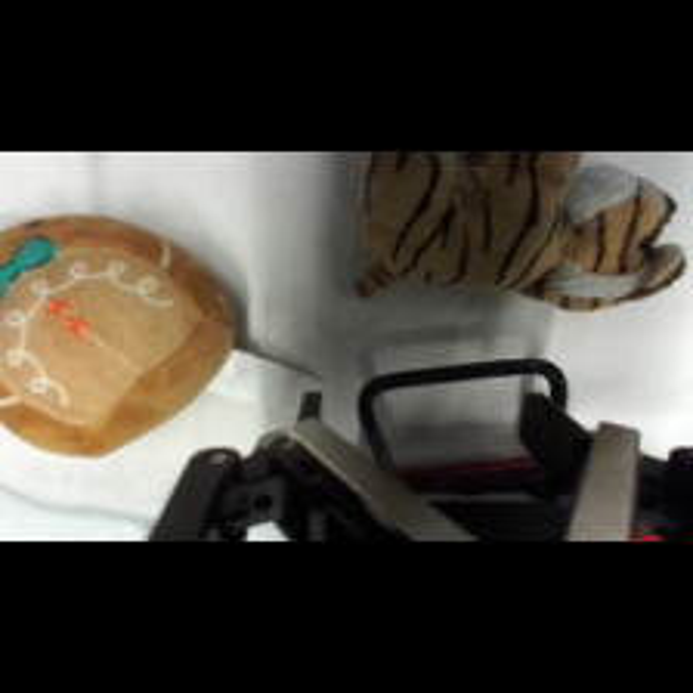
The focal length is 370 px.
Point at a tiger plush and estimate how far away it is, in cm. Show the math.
Position in the image: (530, 224)
Edges: (365, 223), (656, 235)
Size in pixels = sqrt((656 - 365)^2 + (235 - 223)^2) = 291 px
Real size: about 11.8 cm
Depth = focal length * real size / size in pixels = 370 * 11.8 / 291 = 15.0 cm
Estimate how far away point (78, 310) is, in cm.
12.9
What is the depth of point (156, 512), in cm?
22.9
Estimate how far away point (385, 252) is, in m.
0.165
